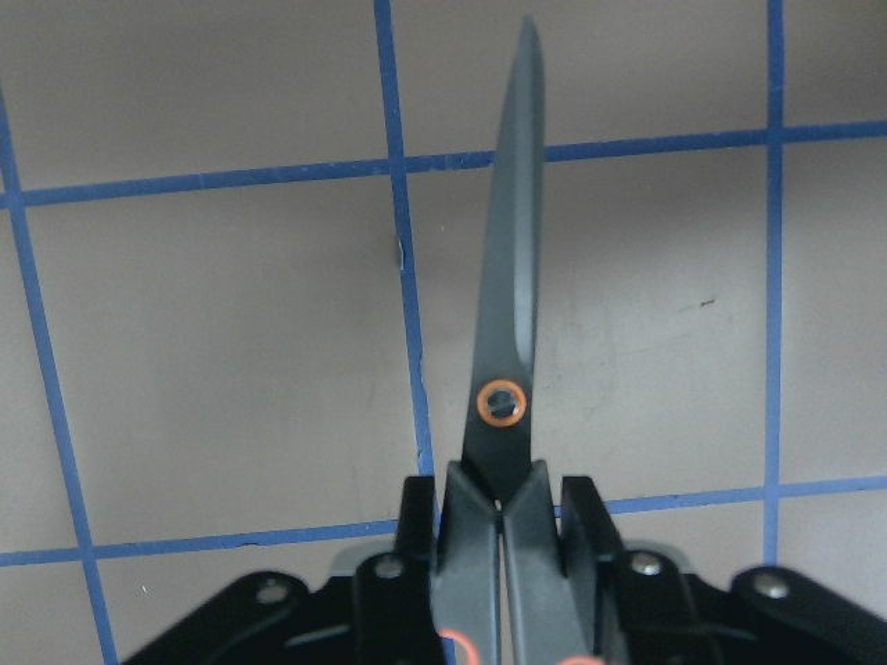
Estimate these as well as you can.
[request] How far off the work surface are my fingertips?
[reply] 26.3 centimetres
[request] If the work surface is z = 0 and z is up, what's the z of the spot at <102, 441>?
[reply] 0.0 centimetres
